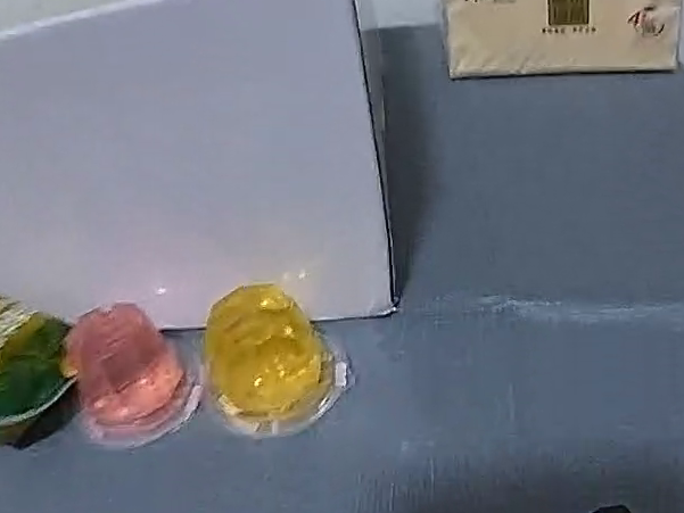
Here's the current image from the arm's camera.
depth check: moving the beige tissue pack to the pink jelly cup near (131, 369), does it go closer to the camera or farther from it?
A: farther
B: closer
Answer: B
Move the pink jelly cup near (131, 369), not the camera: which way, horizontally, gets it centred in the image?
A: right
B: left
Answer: A
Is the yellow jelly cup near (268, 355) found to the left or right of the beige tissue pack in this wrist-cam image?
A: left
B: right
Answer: A
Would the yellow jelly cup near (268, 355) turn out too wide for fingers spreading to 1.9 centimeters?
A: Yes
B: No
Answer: A
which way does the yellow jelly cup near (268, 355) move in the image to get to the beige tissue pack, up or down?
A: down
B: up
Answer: B
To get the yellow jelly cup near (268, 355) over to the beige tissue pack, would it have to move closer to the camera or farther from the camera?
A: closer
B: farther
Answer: B
